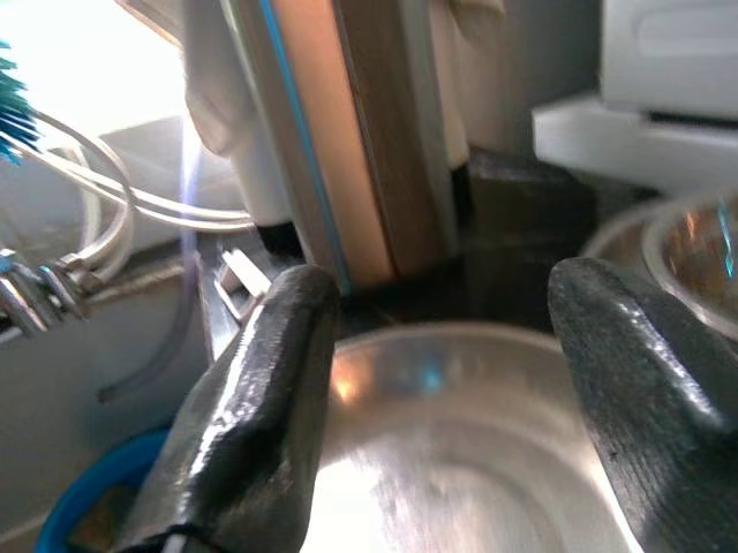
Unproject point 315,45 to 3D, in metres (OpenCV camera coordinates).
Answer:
(-0.028, -0.121, 0.247)

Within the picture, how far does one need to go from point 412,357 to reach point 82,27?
0.44 metres

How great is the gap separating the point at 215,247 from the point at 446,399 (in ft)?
0.95

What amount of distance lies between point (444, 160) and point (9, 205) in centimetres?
39.8

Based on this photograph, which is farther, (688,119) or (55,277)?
(688,119)

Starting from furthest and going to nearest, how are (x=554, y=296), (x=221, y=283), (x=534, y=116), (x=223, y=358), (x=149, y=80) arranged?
(x=534, y=116), (x=149, y=80), (x=221, y=283), (x=554, y=296), (x=223, y=358)

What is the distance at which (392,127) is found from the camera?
0.28 m

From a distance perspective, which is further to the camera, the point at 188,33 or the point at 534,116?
the point at 534,116

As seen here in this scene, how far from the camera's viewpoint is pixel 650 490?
63mm

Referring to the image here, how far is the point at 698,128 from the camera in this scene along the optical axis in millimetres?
364

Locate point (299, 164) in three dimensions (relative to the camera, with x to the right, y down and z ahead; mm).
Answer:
(-42, -65, 282)

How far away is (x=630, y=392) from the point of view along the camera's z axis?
67mm

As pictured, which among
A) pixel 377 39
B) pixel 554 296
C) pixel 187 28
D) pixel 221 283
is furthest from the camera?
pixel 221 283

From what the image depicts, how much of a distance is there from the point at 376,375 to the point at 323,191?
0.408ft

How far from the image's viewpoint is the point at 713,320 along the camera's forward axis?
164 millimetres

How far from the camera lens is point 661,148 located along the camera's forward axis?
0.39 m

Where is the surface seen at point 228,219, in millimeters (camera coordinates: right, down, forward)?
(-131, -47, 433)

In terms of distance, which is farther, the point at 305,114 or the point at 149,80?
the point at 149,80

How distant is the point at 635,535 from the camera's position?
68 millimetres

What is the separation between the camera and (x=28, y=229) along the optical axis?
0.43 metres

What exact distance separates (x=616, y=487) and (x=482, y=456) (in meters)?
0.12

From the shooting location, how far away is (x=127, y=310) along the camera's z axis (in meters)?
0.45

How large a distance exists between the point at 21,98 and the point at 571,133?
1.519 feet
